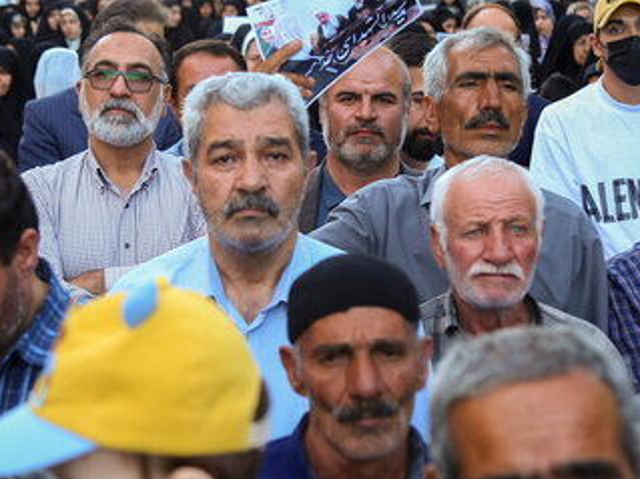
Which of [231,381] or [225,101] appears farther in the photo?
[225,101]

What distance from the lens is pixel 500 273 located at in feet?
13.1

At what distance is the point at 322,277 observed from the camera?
329 cm

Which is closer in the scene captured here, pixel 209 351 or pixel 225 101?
pixel 209 351

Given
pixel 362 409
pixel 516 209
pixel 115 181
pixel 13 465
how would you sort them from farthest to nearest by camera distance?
pixel 115 181, pixel 516 209, pixel 362 409, pixel 13 465

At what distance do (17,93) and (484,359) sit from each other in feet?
36.4

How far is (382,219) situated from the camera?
192 inches

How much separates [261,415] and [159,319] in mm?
246

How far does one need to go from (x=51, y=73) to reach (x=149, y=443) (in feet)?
27.4

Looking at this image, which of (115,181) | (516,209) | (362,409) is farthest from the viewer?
(115,181)

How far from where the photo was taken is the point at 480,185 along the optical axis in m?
4.13

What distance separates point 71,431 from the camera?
2.24 metres

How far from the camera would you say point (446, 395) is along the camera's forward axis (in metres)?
2.33

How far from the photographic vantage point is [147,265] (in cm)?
439

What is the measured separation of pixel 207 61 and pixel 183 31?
15.7 meters

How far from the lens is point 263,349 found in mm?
4039

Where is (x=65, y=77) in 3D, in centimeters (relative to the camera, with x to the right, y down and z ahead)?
(-169, -108, 1030)

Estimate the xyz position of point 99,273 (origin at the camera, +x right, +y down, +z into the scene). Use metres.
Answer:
(-0.77, 0.12, 5.41)

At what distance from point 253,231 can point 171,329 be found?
189 cm

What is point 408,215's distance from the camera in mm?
4907

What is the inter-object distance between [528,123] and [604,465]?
5377mm

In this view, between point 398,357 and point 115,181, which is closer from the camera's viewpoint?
point 398,357

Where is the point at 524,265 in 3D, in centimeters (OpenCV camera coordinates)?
(53, 7, 405)
